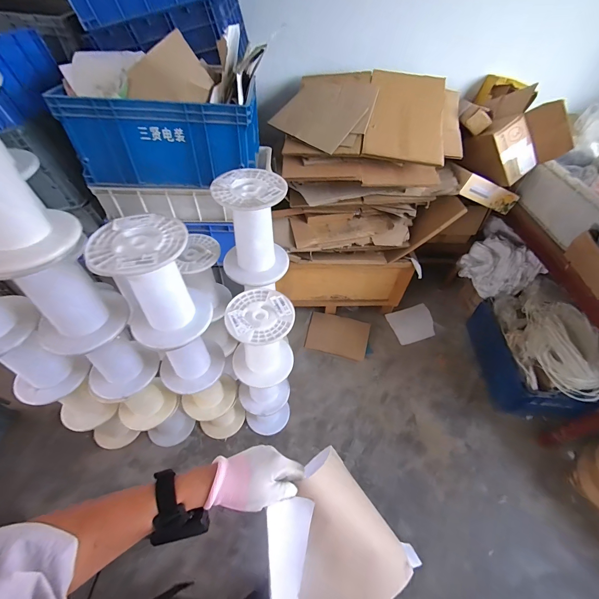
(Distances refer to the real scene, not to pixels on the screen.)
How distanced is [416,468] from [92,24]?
222.0cm

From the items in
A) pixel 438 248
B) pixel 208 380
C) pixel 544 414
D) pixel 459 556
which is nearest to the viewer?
pixel 208 380

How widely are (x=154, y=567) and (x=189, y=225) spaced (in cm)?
138.3

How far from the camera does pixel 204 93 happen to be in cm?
87.7

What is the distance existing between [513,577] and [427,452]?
52.2 centimetres

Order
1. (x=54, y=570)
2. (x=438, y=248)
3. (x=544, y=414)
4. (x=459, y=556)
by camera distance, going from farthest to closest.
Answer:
(x=438, y=248) → (x=544, y=414) → (x=459, y=556) → (x=54, y=570)

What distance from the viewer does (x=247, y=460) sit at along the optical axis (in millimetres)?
395

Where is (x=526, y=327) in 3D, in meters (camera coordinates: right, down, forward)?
(1.219, 0.150, 1.561)

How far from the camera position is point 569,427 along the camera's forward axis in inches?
57.49

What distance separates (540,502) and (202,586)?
155.5cm

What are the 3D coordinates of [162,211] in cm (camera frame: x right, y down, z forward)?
(-52.1, -33.5, 110.3)

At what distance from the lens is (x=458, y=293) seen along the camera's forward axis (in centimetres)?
201.2

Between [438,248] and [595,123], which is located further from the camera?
[438,248]

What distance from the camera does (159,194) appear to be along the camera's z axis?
3.489ft

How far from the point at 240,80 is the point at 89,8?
2.108 feet

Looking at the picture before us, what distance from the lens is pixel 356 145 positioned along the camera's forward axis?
1246mm

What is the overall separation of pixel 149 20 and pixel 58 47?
1.093ft

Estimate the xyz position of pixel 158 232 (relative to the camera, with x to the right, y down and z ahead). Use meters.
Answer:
(-0.324, -0.154, 0.668)

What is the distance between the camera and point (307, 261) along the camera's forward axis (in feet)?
5.076

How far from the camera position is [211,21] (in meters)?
1.053

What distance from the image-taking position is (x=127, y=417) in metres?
1.207

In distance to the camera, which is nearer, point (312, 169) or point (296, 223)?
point (312, 169)

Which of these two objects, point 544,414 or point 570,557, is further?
point 544,414
